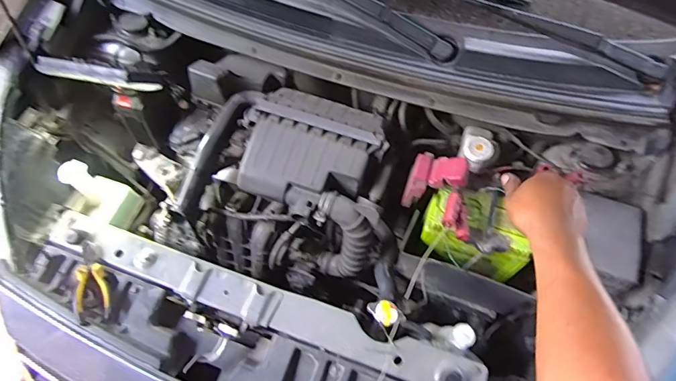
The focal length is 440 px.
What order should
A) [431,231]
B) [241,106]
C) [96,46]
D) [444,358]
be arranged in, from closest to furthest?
[444,358]
[431,231]
[241,106]
[96,46]

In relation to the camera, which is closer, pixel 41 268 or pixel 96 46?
pixel 41 268

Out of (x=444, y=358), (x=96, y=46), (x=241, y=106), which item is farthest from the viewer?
(x=96, y=46)

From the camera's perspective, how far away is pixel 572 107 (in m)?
0.809

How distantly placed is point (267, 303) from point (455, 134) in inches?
23.10

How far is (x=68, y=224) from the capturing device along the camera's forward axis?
2.857ft

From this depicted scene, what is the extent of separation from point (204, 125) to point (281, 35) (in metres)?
0.267

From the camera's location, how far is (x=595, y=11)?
82.5 cm

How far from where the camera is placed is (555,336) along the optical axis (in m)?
0.426

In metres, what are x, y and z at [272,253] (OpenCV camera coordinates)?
(-0.137, 0.131, 0.922)

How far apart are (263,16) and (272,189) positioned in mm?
368

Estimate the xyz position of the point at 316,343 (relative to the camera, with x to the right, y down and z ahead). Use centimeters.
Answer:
(-3.9, 27.0, 78.2)

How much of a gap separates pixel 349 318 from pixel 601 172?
605 millimetres

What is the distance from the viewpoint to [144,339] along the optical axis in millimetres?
782

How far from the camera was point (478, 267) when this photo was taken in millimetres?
886

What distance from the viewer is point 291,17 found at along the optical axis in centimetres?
88.5

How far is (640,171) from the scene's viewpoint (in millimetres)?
911

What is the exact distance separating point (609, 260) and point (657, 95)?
31.8cm

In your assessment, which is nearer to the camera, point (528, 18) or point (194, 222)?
point (528, 18)

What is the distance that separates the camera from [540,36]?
2.699ft

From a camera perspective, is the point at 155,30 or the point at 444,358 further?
the point at 155,30

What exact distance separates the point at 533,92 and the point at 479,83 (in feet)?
0.320

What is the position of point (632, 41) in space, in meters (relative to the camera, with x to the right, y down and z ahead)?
(0.543, -0.274, 0.815)
